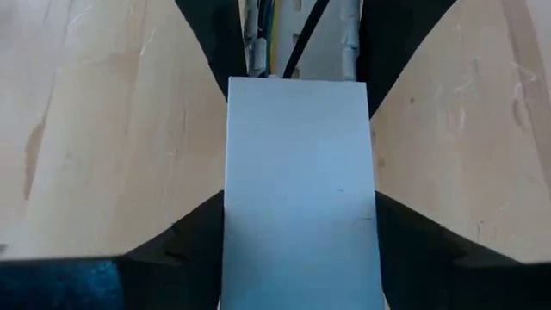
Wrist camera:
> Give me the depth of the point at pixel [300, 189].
The distance from the camera to the point at pixel [300, 189] is 8.6 centimetres.
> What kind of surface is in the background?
It is a light wooden surface.
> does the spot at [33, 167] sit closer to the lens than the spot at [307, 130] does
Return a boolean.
false
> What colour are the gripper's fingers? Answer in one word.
Black
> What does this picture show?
A wrist or gripper camera looks down at a pale rectangular object between dark gripper parts, with a wooden surface behind.
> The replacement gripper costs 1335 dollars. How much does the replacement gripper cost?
The replacement gripper costs 1335 dollars.
